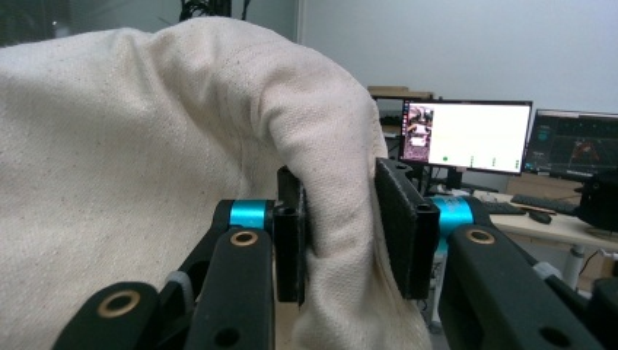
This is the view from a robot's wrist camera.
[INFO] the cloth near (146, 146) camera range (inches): 6
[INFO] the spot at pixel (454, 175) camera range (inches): 70
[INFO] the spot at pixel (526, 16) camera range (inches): 101
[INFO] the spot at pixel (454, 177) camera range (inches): 70
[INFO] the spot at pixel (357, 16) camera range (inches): 131
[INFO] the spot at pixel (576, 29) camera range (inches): 95
